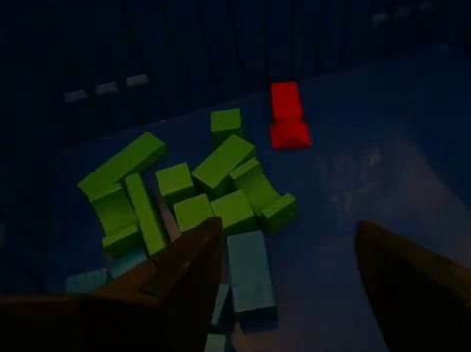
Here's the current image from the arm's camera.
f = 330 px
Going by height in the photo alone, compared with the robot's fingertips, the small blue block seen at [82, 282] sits lower.
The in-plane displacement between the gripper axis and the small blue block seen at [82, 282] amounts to 13.9 cm to the left and 10.5 cm down.
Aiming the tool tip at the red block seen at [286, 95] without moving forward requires 2.7 cm to the right and 1.2 cm up.
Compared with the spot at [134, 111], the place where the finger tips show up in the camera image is lower.
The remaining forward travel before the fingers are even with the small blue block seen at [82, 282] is 10.3 cm.
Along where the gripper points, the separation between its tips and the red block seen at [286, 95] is 28.3 cm.
